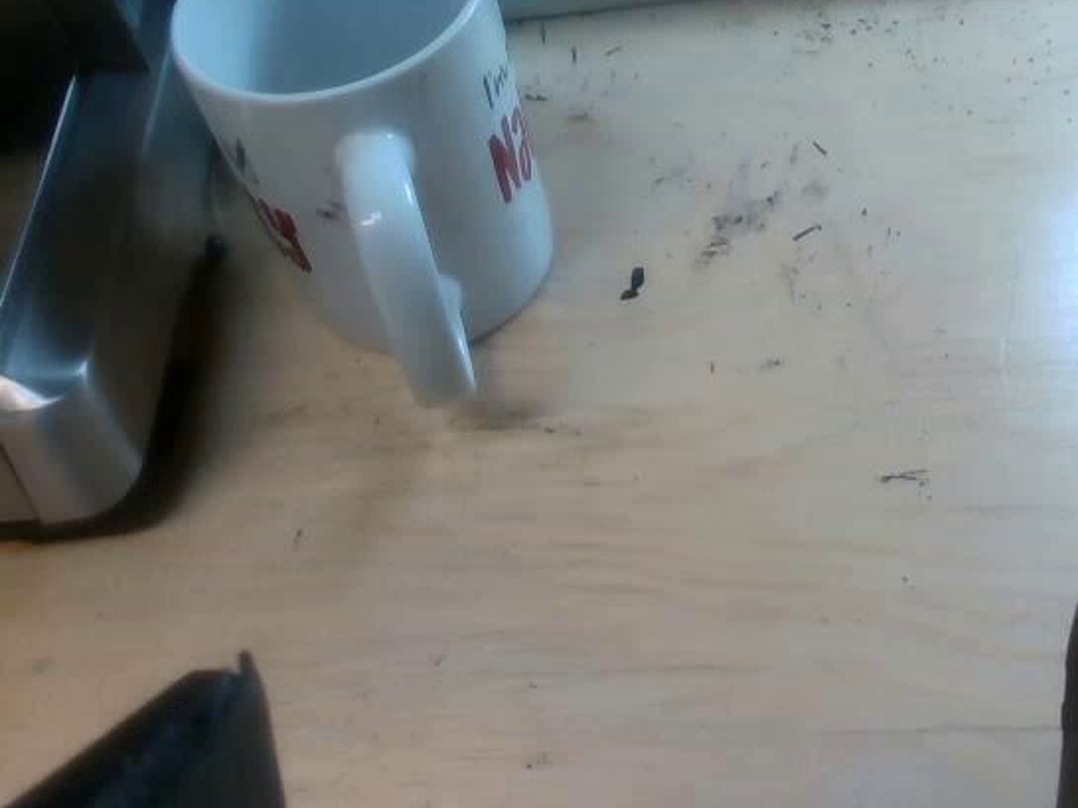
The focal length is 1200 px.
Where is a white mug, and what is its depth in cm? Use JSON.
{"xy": [362, 109], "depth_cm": 28.1}
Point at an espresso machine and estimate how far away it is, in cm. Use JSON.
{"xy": [107, 153], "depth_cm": 34.2}
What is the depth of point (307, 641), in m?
0.31
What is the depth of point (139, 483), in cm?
34.9
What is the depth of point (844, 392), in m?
0.34
